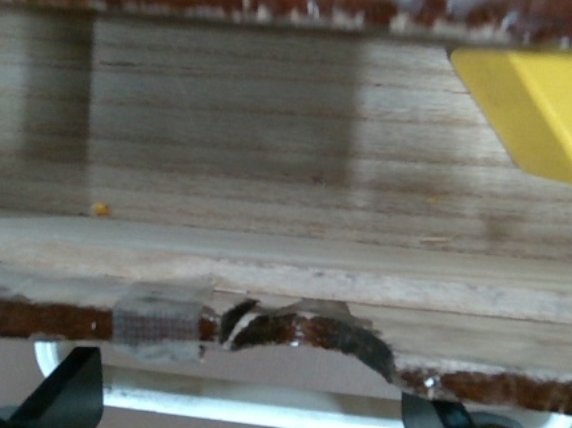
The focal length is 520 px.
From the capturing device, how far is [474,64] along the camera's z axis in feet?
0.475

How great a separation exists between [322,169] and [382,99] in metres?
0.031

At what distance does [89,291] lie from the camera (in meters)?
0.115

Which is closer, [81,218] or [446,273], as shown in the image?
[446,273]

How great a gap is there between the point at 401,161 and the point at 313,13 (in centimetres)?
9.1

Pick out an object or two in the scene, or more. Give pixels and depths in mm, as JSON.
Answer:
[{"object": "handle", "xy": [256, 408], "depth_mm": 161}]

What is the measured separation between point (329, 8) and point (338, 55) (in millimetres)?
81

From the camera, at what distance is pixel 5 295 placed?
4.30 inches

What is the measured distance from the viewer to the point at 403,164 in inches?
6.77

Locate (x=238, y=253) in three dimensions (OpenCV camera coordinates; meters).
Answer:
(-0.012, 0.010, 0.136)

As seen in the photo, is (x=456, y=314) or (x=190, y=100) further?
(x=190, y=100)

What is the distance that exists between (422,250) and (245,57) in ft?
0.285

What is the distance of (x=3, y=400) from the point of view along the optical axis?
1.090ft

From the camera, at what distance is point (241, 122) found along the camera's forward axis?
0.175m

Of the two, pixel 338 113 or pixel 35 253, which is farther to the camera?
pixel 338 113

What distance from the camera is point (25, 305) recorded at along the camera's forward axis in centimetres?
10.8

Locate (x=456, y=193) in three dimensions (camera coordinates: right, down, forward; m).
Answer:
(0.057, -0.007, 0.172)

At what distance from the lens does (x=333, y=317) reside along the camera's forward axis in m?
0.109
